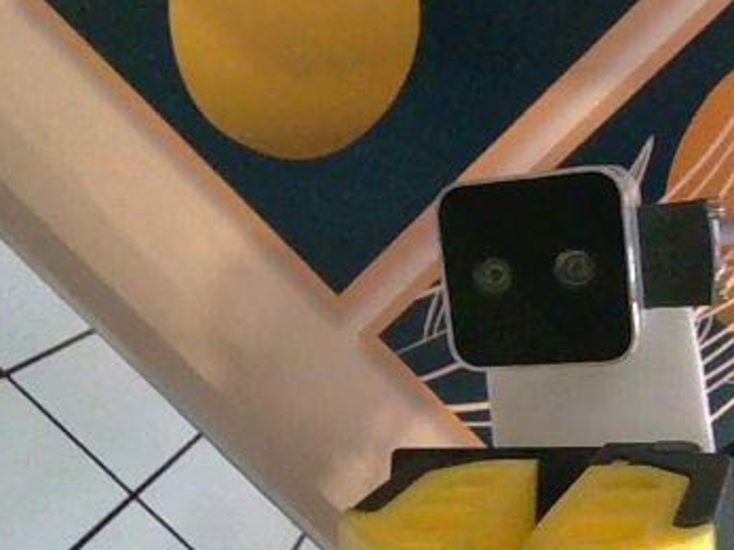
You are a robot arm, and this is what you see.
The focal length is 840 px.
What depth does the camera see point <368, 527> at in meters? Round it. 0.12
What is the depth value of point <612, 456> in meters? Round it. 0.15
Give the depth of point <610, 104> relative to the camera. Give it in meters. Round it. 0.56
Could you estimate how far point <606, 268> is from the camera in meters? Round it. 0.17
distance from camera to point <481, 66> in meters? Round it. 0.58
